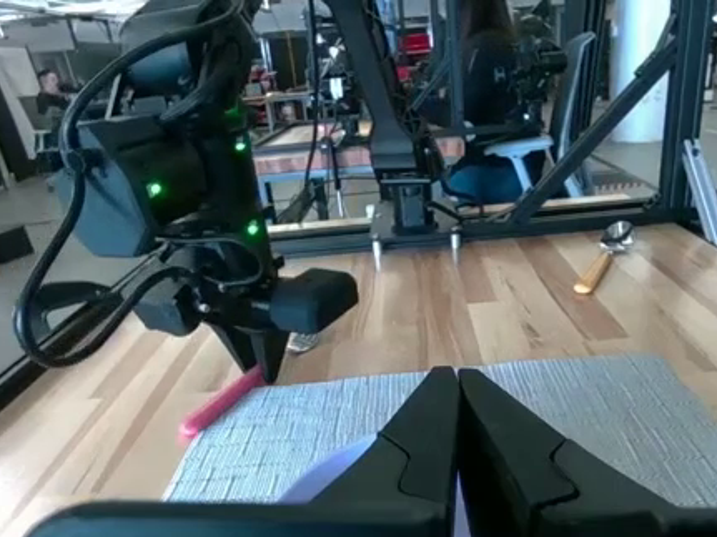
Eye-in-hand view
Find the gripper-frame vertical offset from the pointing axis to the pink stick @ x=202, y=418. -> down 0.152 meters
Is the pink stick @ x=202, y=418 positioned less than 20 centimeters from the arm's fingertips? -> no
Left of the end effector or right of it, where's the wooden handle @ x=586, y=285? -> right
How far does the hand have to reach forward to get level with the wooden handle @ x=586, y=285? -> ~0.396 meters
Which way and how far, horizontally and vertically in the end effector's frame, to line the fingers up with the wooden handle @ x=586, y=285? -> right 0.153 meters, down 0.105 meters
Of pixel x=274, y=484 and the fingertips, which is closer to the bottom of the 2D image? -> pixel x=274, y=484
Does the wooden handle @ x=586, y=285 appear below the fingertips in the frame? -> no
